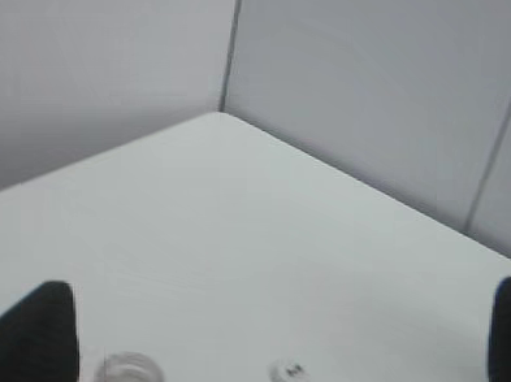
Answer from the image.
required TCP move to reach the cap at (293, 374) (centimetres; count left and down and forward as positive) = -1.4, 29.3, 31.9
